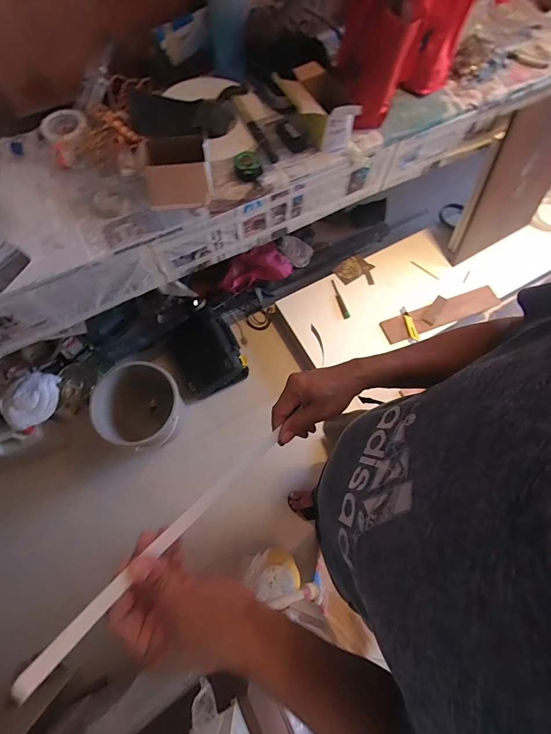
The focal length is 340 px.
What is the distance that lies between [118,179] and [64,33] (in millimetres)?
430

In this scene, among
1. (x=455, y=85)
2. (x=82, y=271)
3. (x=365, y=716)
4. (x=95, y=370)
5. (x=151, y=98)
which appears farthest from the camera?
(x=95, y=370)

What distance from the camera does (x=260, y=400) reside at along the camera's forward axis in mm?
1792

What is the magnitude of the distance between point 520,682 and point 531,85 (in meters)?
1.59

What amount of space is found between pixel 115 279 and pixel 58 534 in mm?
1367

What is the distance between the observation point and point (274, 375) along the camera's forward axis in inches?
68.41

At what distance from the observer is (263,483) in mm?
1565

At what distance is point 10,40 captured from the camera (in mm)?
851

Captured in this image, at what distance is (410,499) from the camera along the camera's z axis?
0.27m

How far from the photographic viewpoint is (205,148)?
0.80 m

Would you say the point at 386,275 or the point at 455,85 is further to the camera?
the point at 386,275

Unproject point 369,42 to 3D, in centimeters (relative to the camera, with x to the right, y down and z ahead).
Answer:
(24.2, -84.0, 86.7)

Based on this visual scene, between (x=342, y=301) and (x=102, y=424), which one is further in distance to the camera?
(x=342, y=301)

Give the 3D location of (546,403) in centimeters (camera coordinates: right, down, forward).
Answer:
(17.7, 2.4, 21.9)

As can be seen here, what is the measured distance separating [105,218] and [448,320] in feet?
4.59

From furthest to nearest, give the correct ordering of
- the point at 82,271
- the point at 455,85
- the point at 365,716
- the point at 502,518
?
the point at 455,85 > the point at 82,271 > the point at 365,716 > the point at 502,518

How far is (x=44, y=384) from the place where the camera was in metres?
1.28

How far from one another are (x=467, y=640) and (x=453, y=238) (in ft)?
6.52

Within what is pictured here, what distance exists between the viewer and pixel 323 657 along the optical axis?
1.070ft

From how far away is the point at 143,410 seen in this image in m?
1.42

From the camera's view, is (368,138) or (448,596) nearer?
(448,596)

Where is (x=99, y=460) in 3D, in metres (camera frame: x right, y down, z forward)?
(-0.860, 0.455, 1.638)

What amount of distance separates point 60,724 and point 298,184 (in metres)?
1.60
